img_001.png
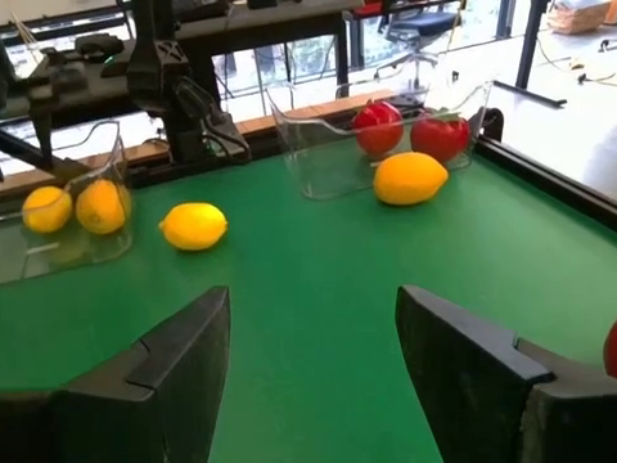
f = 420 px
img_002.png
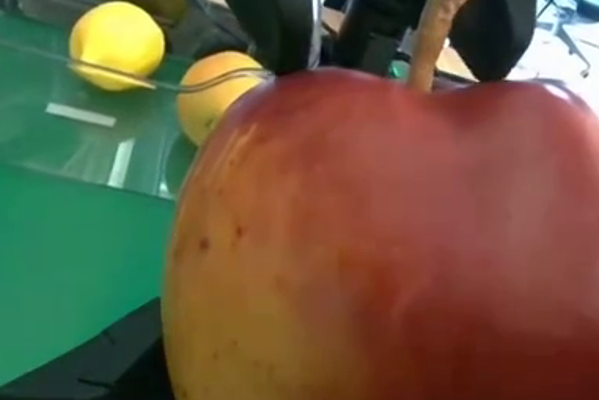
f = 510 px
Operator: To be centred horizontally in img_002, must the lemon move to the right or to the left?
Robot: right
